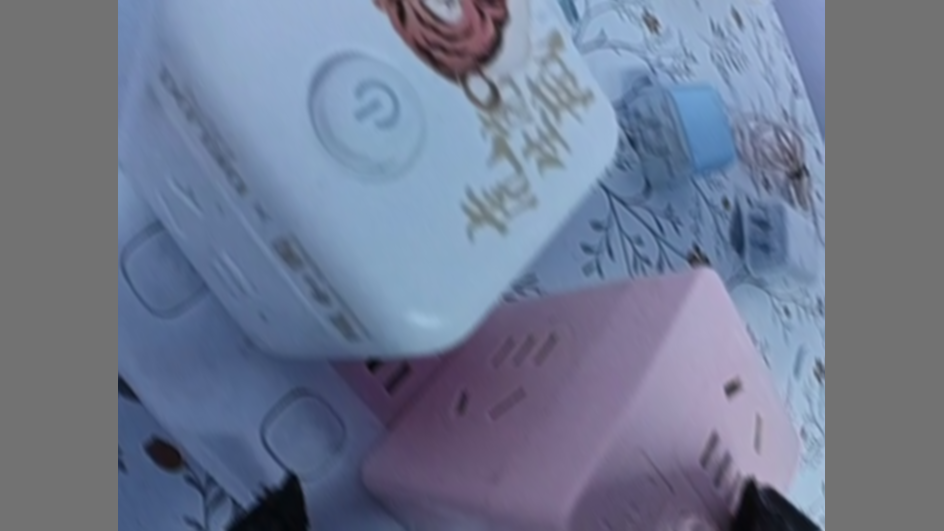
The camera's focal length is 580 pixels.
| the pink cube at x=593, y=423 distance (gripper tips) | 1.1 inches |
